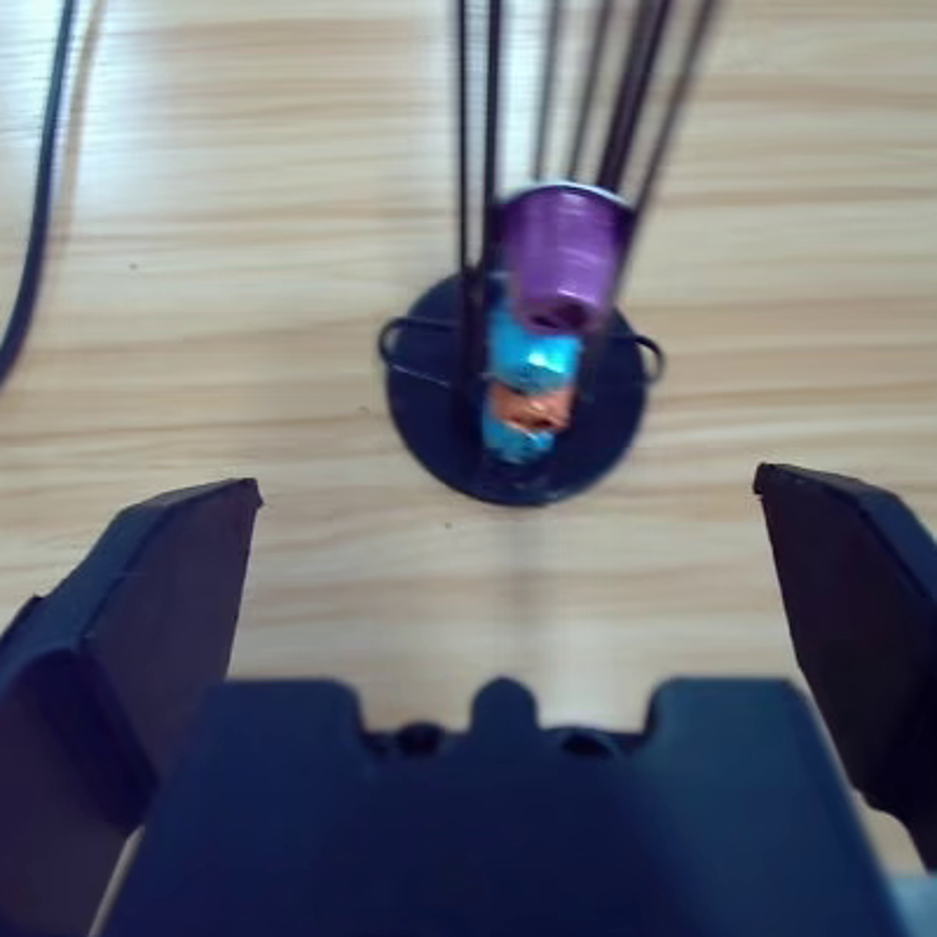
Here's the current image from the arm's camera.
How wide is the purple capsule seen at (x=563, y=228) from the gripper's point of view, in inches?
1.1 in
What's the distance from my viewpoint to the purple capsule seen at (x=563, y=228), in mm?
156 mm
